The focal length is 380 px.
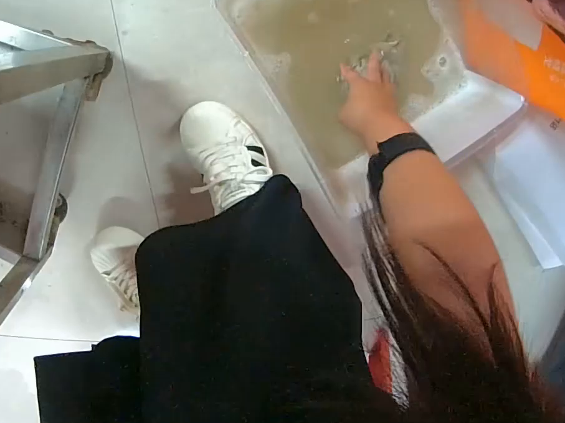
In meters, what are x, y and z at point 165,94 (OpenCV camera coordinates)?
(-0.157, -0.161, 0.490)

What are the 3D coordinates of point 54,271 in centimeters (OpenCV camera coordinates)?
(-39.6, 11.5, 58.8)

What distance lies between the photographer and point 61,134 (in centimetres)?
34.7

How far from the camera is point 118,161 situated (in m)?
0.52

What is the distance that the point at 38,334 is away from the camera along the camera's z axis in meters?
0.61

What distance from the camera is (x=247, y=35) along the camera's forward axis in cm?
43.7

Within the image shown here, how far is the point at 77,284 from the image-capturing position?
23.45 inches

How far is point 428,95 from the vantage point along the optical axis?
514 millimetres

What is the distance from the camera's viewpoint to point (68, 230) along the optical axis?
0.56 m

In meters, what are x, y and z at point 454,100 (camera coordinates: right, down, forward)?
(0.259, -0.150, 0.503)

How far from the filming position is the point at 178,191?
0.56 meters

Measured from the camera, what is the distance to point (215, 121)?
470 millimetres
